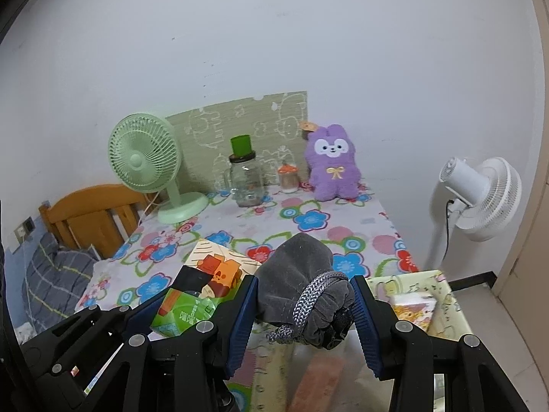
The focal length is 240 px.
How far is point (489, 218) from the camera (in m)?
0.508
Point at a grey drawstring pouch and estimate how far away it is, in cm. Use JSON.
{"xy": [306, 298], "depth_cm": 10.1}
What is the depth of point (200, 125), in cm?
63.7
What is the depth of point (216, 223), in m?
0.569
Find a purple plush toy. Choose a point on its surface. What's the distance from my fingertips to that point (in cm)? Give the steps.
Where the fingertips would meet: pixel (305, 287), depth: about 12.9 cm
Purple plush toy: pixel (329, 150), depth: about 59.8 cm
Forward = object depth - fingertip depth = 59.8 - 12.9 = 46.9 cm
Right of the fingertips: about 6.8 cm
Down from the fingertips: about -22.5 cm
Distance = sqrt(forward^2 + right^2 + down^2) = sqrt(46.9^2 + 6.8^2 + (-22.5)^2) = 52.5 cm
